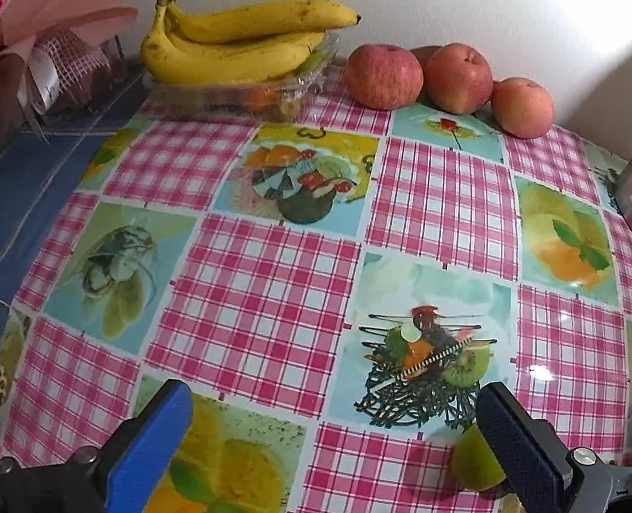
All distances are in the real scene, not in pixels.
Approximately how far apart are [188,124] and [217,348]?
23.5 cm

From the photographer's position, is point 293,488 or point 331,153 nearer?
point 293,488

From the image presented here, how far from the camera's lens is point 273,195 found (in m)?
0.265

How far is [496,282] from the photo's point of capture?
22.6 cm

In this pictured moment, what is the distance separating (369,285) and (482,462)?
13.4 cm

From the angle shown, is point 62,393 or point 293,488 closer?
point 293,488

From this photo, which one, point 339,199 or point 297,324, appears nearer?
point 297,324

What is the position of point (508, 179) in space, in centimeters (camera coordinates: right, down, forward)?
(17.7, -7.5, 27.6)

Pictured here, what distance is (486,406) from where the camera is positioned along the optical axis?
0.311ft

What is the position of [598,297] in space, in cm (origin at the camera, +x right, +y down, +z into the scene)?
(24.0, 3.0, 21.6)

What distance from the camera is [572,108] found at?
30.7 cm

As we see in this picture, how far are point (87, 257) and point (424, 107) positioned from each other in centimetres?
35.8

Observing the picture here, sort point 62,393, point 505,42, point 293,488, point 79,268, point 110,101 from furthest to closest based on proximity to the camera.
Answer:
point 110,101 → point 505,42 → point 79,268 → point 62,393 → point 293,488

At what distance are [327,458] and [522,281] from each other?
189 millimetres

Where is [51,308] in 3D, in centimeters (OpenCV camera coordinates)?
(-22.2, 3.8, 22.0)

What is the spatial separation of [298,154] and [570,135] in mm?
341

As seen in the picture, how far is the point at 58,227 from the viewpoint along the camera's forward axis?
26.1cm

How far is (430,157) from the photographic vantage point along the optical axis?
285 millimetres

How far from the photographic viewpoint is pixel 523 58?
0.944 ft

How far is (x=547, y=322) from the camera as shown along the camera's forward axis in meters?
0.208

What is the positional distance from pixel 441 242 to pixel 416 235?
0.020 meters

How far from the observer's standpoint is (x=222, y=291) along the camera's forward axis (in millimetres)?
226

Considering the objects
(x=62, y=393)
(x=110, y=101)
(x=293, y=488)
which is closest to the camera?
(x=293, y=488)
